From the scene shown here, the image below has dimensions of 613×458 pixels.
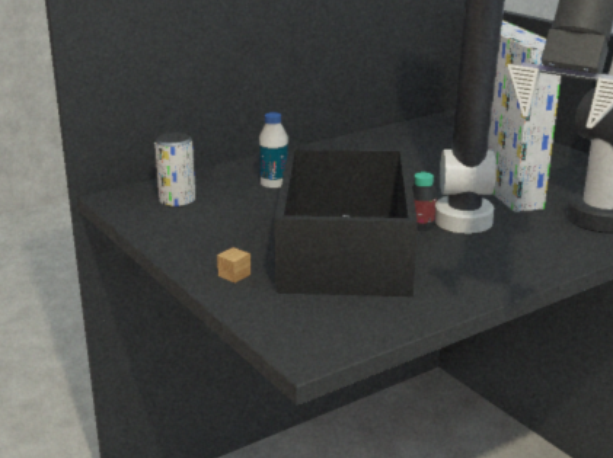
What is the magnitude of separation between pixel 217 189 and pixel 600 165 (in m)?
0.676

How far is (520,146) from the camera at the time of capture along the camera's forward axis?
5.031 ft

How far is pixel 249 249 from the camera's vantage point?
4.744 ft

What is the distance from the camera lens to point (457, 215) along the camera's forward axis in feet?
4.877

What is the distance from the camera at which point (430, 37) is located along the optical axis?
6.581 ft

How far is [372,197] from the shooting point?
5.094 feet

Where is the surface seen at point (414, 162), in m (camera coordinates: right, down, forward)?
(0.216, -0.135, 1.809)

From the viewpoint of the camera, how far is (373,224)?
4.129ft

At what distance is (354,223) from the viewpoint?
4.131ft

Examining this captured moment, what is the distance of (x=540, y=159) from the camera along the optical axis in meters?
1.551

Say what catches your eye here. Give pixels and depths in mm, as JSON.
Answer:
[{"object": "block", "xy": [233, 265], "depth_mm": 1331}, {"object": "can", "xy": [175, 169], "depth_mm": 1567}, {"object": "bottle", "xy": [273, 151], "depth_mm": 1657}]

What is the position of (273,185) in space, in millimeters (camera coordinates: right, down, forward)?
(-63, -83, 1685)
